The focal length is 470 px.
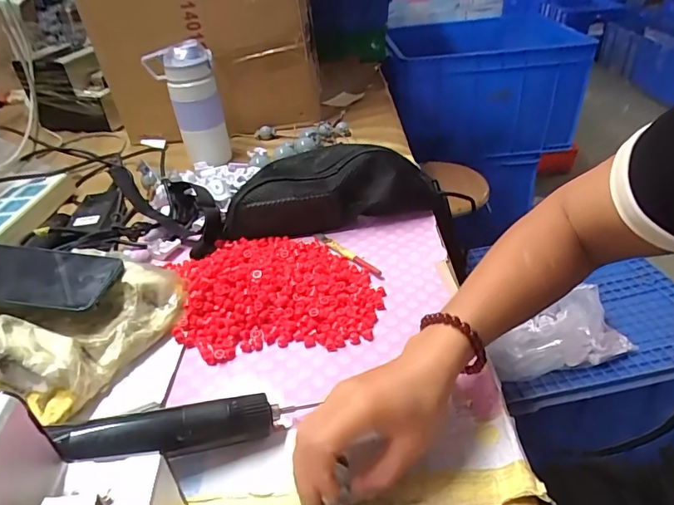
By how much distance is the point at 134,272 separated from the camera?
493mm

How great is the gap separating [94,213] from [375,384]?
0.553m

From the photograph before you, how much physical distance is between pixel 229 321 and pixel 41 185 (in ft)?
1.697

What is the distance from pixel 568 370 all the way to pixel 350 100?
0.748 metres

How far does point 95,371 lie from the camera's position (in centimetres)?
40.9

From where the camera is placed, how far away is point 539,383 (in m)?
0.869

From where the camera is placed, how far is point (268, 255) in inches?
21.38

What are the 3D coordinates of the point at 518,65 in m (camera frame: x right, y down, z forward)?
(0.656, -0.678, 1.707)

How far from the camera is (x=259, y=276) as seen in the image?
1.642 ft

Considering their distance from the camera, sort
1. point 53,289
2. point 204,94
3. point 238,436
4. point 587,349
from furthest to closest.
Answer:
point 587,349 > point 204,94 > point 53,289 > point 238,436

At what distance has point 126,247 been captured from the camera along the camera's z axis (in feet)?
2.083

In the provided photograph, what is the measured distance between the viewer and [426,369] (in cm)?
32.1

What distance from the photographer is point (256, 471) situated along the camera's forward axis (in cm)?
35.1

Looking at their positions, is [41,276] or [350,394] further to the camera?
[41,276]

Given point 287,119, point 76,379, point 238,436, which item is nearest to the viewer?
point 238,436

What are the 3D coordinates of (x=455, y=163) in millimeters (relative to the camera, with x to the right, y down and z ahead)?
(401, -303, 1601)

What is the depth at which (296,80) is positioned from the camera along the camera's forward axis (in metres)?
0.989

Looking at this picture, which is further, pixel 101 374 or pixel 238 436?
pixel 101 374

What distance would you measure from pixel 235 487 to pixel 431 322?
18.9 centimetres

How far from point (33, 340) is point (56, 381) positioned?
4.9 centimetres

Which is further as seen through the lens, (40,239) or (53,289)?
(40,239)

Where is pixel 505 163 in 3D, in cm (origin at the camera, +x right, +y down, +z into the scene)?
(64.8, -34.3, 181.0)

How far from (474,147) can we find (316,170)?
3.949ft
